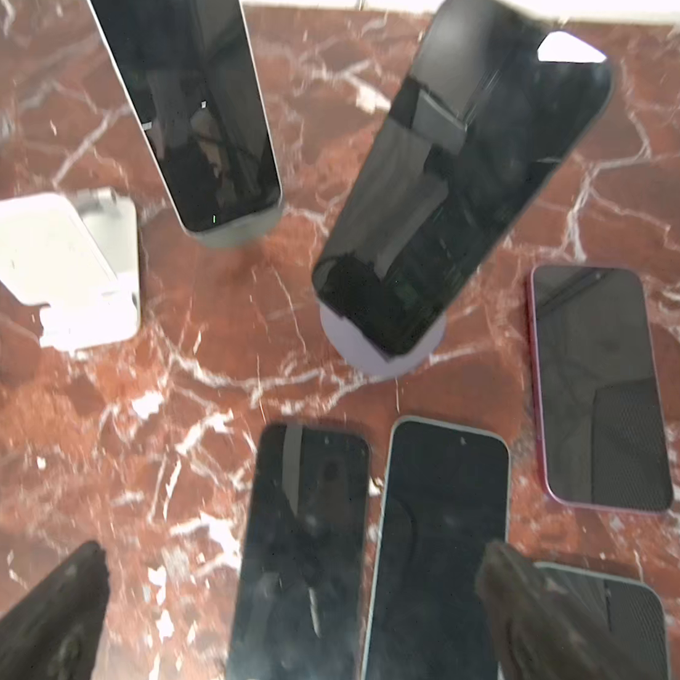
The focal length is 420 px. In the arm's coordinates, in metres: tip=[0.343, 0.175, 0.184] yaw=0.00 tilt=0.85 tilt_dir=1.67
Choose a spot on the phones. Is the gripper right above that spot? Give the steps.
Phones: at (443, 528)
Spot straight below the gripper: (321, 524)
Error right in the image ≈ 0.072 m
Error up in the image ≈ 0.000 m
Image right, in the arm's axes = (cos(yaw), sin(yaw)) = (cos(0.00), sin(0.00)) = (1.000, 0.000)
Image up, in the arm's axes = (-sin(yaw), cos(yaw)) = (0.000, 1.000)
Move = error right × image right + error up × image up = 0.072 × (1.000, 0.000) + 0.000 × (0.000, 1.000) = (0.072, 0.000) m
Target = tip + move = (0.343, 0.175) + (0.072, 0.000) = (0.415, 0.175) m
Length of the move = √(0.072² + 0.000²) = 0.072 m
Lined up (within 0.02 m)? 0.072 ≥ 0.02, so no
